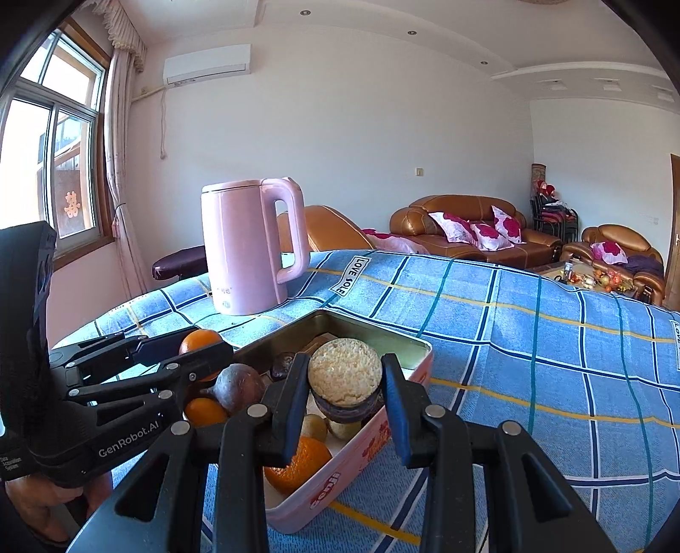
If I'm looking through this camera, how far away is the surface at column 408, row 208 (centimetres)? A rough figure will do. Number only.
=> 248
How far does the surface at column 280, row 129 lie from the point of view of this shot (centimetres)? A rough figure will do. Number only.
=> 193
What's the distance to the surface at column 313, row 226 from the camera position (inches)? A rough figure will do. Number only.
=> 49
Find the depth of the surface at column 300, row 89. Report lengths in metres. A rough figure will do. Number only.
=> 1.84
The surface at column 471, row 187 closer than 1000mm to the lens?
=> Nope.
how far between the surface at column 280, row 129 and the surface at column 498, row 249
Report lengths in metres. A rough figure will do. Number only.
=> 2.26
